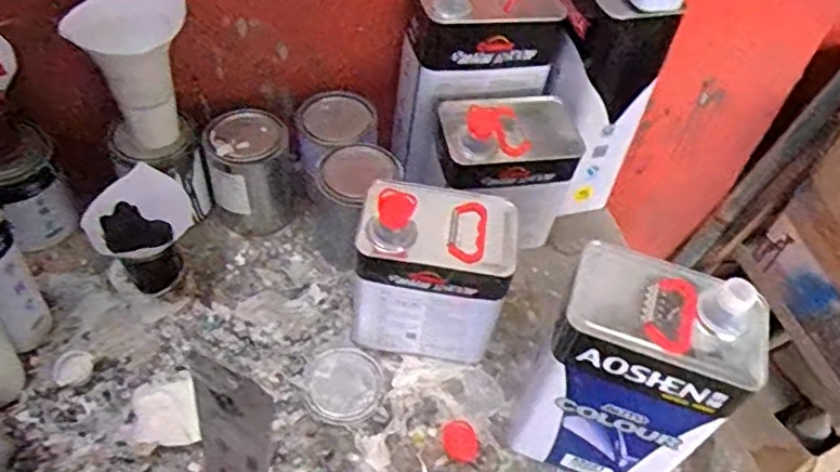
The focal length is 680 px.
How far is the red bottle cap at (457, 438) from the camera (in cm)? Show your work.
Edges: (460, 419), (460, 463)
Real size ≈ 4.8 cm
Apparent size = 463 − 419 = 44 px
Distance = focal length × real size ÷ apparent size = 680 × 4.8 ÷ 44 = 74.2 cm
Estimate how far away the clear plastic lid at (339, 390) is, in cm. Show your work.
Edges: (302, 386), (385, 386)
Real size ≈ 9.7 cm
Apparent size = 385 − 302 = 83 px
Distance = focal length × real size ÷ apparent size = 680 × 9.7 ÷ 83 = 79.5 cm
